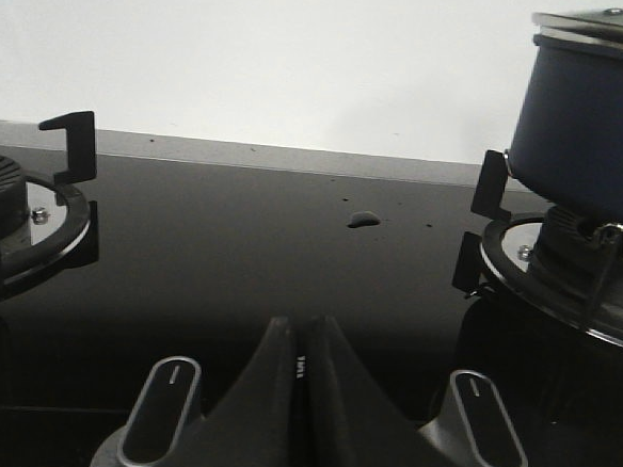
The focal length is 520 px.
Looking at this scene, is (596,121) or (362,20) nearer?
(596,121)

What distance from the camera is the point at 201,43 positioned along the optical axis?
0.52 m

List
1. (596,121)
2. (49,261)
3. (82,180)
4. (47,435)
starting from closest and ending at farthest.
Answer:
1. (47,435)
2. (596,121)
3. (49,261)
4. (82,180)

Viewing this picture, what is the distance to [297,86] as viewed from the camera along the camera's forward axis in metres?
0.54

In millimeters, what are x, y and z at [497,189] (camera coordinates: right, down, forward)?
(137, -33, 390)

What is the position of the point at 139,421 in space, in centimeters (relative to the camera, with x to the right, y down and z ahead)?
(-4.3, 4.6, 13.3)

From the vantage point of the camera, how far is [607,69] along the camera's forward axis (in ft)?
0.84

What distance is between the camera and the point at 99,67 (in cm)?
51.9

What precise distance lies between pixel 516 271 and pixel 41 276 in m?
0.28

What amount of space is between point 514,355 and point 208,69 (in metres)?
0.40

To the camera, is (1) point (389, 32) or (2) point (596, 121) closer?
(2) point (596, 121)

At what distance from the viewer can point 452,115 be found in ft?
1.84

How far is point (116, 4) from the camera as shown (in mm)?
494

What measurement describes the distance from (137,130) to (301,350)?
15.01 inches

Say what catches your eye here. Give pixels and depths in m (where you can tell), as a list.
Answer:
- glass lid (590,25)
- pot (586,132): 0.272 m

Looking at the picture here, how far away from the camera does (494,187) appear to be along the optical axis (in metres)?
0.39

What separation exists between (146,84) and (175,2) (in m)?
0.09

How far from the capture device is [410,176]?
1.710 feet
